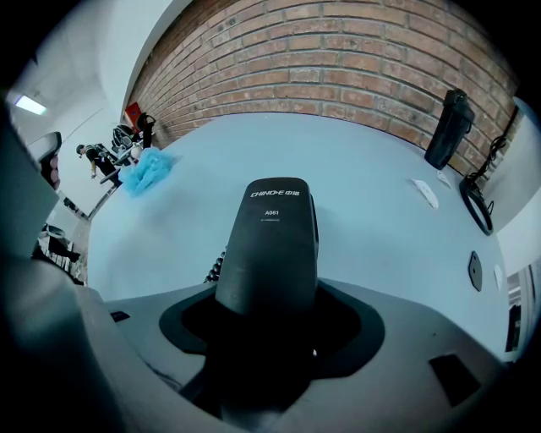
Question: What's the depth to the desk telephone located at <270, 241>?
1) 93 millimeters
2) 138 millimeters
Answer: 1

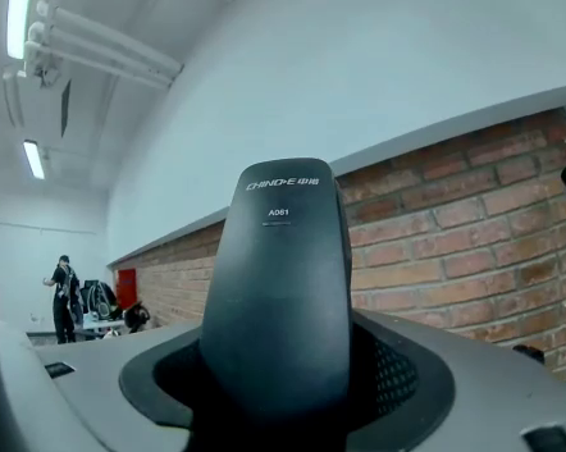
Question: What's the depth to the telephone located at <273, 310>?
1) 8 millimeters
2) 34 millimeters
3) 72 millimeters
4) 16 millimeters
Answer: 3

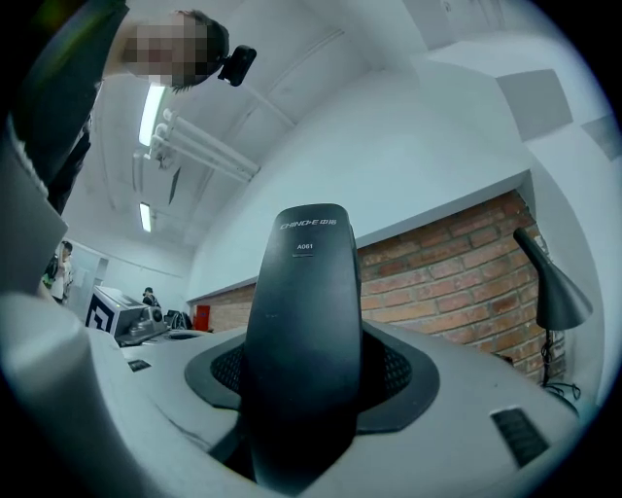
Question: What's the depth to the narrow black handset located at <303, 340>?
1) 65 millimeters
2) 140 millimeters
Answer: 1

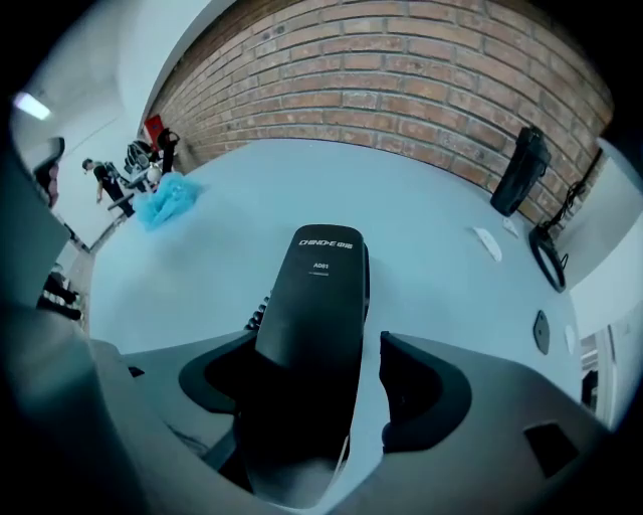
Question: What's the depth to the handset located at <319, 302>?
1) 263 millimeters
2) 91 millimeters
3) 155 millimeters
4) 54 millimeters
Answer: 2

